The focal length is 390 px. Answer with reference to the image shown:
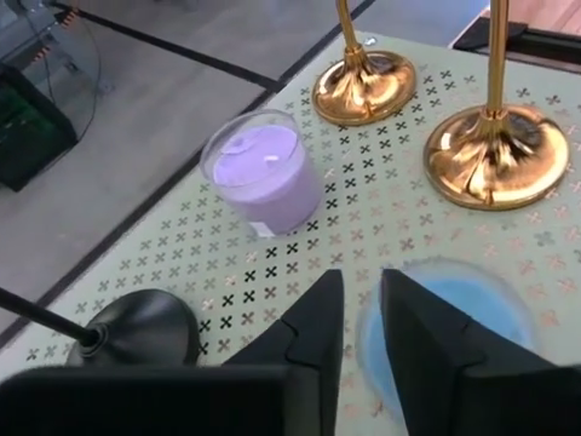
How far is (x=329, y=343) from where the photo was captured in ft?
0.217

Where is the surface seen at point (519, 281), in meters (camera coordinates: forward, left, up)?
(0.152, -0.094, -0.026)

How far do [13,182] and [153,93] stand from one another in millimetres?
971

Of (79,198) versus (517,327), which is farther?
(79,198)

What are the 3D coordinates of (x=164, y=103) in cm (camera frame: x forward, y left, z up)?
(254.5, 78.5, 71.8)

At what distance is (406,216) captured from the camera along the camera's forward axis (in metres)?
0.192

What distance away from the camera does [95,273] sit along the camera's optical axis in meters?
0.250

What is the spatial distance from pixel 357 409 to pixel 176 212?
0.163m

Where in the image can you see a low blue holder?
(471, 304)

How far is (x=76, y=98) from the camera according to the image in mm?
3010

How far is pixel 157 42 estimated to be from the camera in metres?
3.200

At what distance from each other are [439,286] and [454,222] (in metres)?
0.034

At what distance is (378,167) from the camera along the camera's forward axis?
216 mm

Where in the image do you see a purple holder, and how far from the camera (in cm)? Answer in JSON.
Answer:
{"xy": [263, 176], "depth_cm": 18.8}

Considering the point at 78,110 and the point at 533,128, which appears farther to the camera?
the point at 78,110

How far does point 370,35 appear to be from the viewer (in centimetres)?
28.3

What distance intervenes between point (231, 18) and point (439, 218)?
3.241 m

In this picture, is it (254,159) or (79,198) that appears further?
(79,198)

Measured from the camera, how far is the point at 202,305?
0.676 feet
